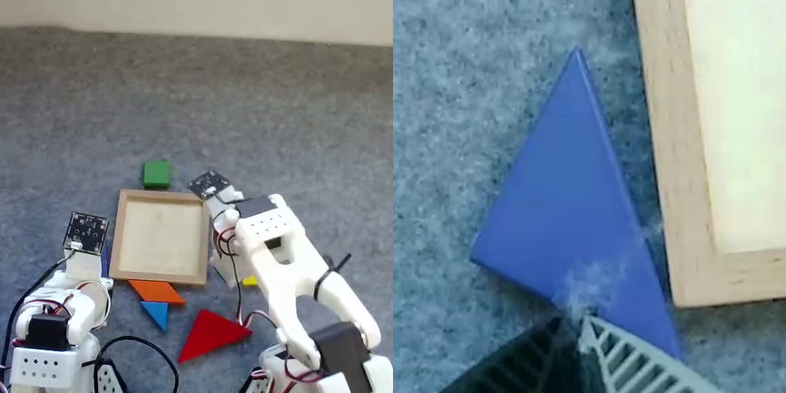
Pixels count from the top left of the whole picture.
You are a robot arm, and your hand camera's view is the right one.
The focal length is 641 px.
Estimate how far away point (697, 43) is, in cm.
12.7
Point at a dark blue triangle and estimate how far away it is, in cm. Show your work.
Position in the image: (570, 224)
Edges: (471, 255), (631, 201)
Size in pixels = sqrt((631 - 471)**2 + (255 - 201)**2) = 169 px
Physical size ~ 3.2 cm
Distance from the camera = focal length * physical size / size in pixels = 641 * 3.2 / 169 = 12.1 cm
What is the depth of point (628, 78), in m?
0.131
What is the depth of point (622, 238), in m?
0.121
